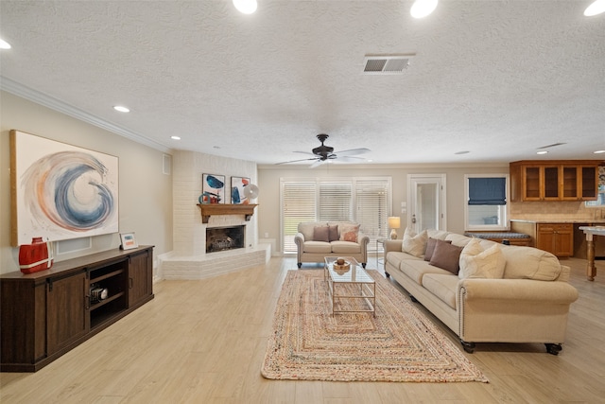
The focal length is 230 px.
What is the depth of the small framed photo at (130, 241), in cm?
329.7
